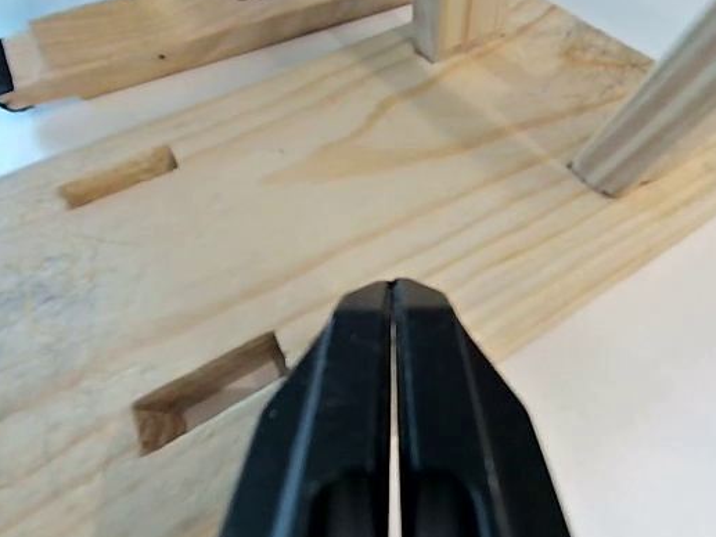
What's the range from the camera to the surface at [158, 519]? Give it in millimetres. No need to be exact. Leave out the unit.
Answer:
91
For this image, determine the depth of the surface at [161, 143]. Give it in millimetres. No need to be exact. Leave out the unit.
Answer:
155
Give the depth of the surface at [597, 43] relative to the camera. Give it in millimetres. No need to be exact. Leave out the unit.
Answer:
168
